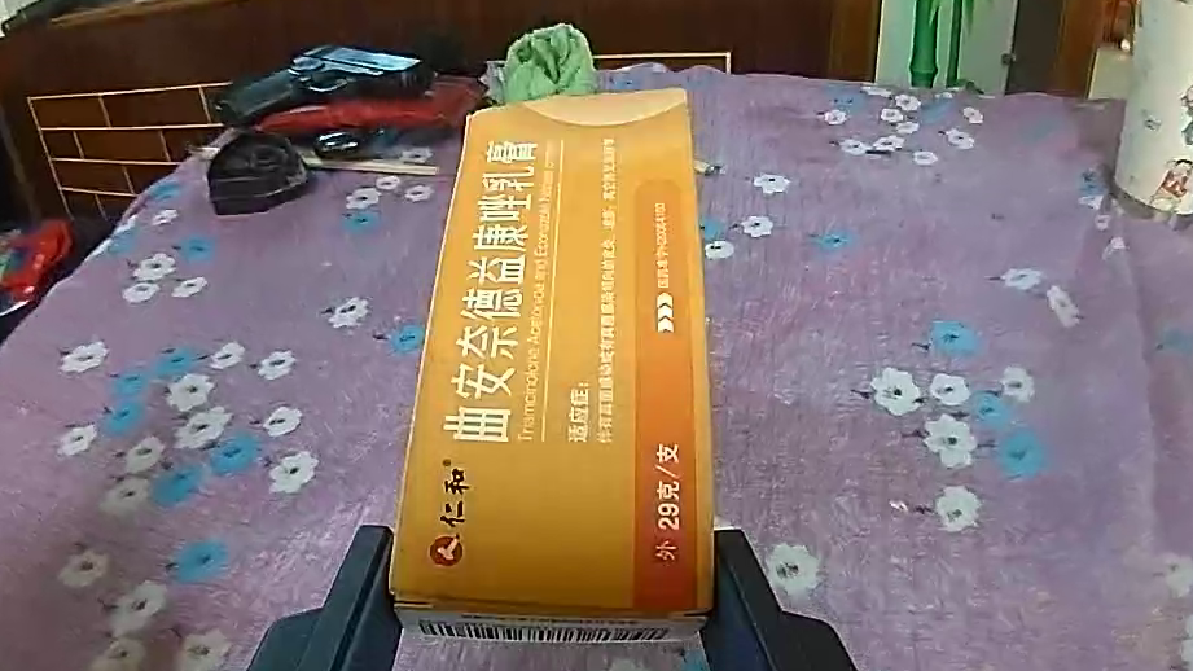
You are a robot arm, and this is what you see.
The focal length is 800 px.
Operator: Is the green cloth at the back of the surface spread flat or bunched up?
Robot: Bunched up
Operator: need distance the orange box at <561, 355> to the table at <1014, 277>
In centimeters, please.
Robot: 35.3
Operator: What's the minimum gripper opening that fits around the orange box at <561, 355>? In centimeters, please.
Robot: 4.5
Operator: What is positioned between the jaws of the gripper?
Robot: An orange medicine box
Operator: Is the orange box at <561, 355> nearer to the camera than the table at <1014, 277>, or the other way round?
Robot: orange box
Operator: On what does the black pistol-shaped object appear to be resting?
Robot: The black pistol-shaped object appears to be resting on a red item.
